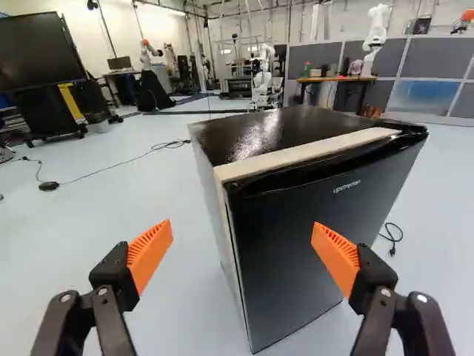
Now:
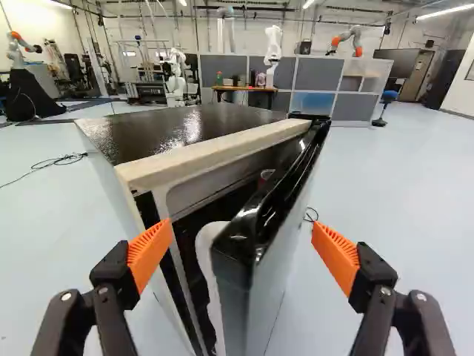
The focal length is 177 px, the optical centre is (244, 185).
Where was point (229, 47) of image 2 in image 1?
[323, 34]
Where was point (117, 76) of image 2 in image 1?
[214, 73]
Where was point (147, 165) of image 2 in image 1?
[235, 169]
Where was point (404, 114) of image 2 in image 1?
out of view
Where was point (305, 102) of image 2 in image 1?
[414, 93]
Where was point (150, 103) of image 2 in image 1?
[238, 97]
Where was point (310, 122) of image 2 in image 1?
[398, 132]
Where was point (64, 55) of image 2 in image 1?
[177, 56]
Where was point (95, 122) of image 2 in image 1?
[201, 125]
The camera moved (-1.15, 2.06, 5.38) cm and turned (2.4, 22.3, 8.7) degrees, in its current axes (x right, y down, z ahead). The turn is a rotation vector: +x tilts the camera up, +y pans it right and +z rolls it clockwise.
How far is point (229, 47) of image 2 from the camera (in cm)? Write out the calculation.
Match in image 1: (323, 34)
Lens distortion: small
With the camera's turn undone = (323, 34) rotated by (-2.4, -22.3, -8.7) degrees = (228, 51)
Parallax in y = 51 - 47 = 4 px, too small to triangulate
Depth by eye ≈ 355.8 cm
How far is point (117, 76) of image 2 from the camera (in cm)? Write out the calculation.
Match in image 1: (214, 73)
Lens distortion: small
With the camera's turn undone = (214, 73) rotated by (-2.4, -22.3, -8.7) degrees = (116, 76)
Parallax in x = 116 - 117 = -1 px, too small to triangulate
Depth by eye ≈ 628.7 cm
